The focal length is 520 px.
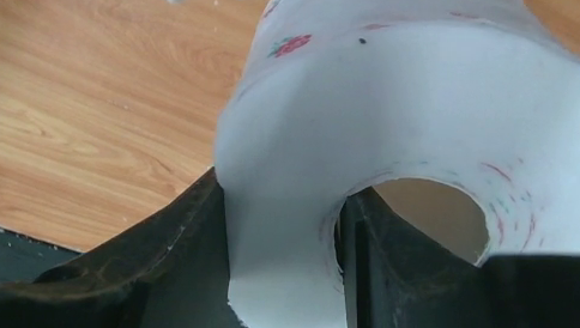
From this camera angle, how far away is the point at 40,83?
31.5cm

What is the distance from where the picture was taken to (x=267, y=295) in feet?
0.455

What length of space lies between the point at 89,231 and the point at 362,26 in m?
0.317

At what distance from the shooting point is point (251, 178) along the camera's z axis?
118 millimetres

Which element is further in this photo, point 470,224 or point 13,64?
point 13,64

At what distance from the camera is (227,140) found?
0.377 feet

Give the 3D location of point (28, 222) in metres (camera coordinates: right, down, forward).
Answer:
(-0.179, 0.039, 0.361)

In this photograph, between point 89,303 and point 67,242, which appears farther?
point 67,242

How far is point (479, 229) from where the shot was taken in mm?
128

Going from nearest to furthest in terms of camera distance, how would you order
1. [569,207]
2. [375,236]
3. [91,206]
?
[375,236] → [569,207] → [91,206]

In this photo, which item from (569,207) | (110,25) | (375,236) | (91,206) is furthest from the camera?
(91,206)

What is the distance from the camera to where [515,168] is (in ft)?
0.361

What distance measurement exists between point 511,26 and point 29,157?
32.1 centimetres

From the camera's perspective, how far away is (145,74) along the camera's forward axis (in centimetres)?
31.6

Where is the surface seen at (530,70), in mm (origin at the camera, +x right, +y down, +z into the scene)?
(48, -19, 99)

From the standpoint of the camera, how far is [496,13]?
4.16 inches

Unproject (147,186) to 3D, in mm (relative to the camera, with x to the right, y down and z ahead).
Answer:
(-95, 14, 352)

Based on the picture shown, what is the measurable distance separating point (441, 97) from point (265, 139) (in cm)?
3.8

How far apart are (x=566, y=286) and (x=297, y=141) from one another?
0.265ft

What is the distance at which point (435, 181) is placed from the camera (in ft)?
0.371

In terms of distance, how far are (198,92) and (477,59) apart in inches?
9.63

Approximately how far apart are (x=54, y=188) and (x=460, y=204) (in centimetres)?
29.8

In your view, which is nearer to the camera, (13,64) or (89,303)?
(89,303)
